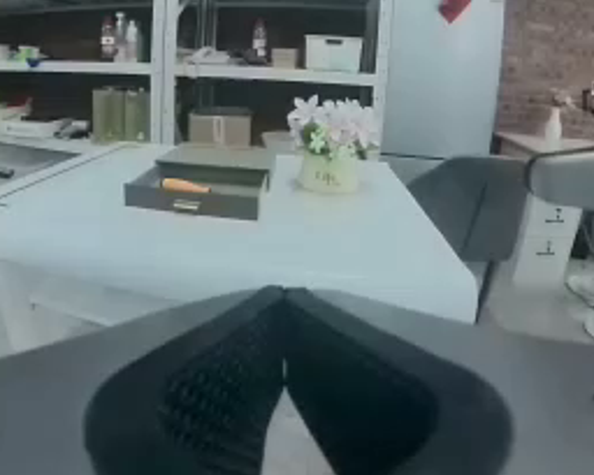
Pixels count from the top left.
the surface at (98, 137) depth (from camera)	157 centimetres.
the box at (191, 202) depth (from camera)	55 centimetres.
the surface at (435, 70) depth (from camera)	134 centimetres.
the surface at (191, 251) depth (from camera)	46 centimetres.
the surface at (502, 256) depth (from camera)	122 centimetres.
the surface at (539, 70) depth (from camera)	181 centimetres.
farther one between the surface at (390, 432) and the surface at (12, 93)	The surface at (12, 93).
the box at (191, 202)–the surface at (502, 256) distance	114 centimetres.
